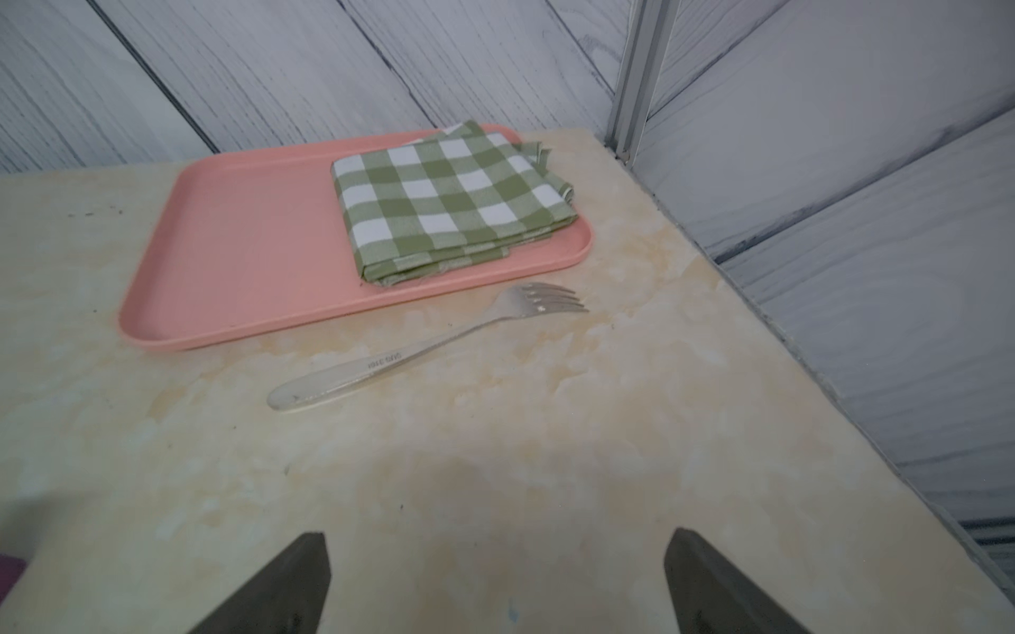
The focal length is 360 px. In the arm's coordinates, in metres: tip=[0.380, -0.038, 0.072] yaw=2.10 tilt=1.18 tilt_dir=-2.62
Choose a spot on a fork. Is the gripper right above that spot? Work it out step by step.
Fork: pixel (398, 359)
Where the gripper would land: (499, 583)
Gap right in the picture ≈ -0.059 m
Gap up in the picture ≈ 0.099 m
Picture right, in the arm's axes = (cos(yaw), sin(yaw)) = (cos(2.10), sin(2.10)) = (-0.505, 0.863)
Picture up, in the arm's axes = (-sin(yaw), cos(yaw)) = (-0.863, -0.505)
Move = gap right · picture right + gap up · picture up = -0.059 · (-0.505, 0.863) + 0.099 · (-0.863, -0.505) = (-0.056, -0.101) m
Goal = tip + move = (0.380, -0.038) + (-0.056, -0.101) = (0.324, -0.139) m
Length of the move = √((-0.056)² + (-0.101)²) = 0.115 m
Lined up (within 0.02 m)? 0.115 ≥ 0.02, so no
